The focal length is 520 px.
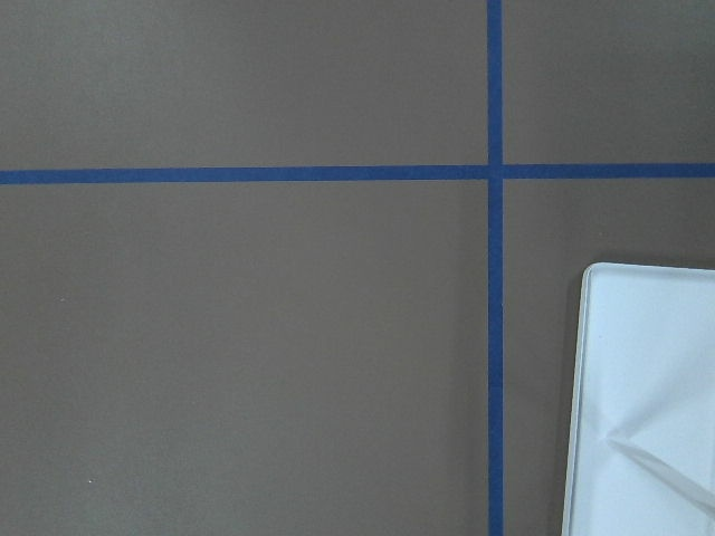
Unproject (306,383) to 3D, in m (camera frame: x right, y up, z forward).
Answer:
(-0.036, -0.079, 0.365)

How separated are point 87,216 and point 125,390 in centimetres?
12.8

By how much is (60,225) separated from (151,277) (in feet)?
0.250

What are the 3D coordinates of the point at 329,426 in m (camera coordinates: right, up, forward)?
(-0.020, -0.109, 0.365)

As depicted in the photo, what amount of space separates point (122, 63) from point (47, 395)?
0.245 m

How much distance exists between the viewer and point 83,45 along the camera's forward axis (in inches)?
14.63

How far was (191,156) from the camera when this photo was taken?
368 millimetres

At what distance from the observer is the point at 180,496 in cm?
36.9

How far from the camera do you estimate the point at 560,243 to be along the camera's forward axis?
35.8cm

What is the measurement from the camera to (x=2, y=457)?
0.375 meters

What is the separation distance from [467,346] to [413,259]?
0.071 metres

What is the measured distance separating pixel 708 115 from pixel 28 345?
0.504 meters

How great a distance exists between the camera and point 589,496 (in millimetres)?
355

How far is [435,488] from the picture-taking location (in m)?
0.362

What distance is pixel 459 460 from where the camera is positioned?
0.361 m

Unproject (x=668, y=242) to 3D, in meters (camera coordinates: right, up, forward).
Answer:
(0.212, 0.019, 0.355)

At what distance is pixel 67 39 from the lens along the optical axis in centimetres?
37.2

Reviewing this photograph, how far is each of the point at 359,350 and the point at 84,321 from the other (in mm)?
198
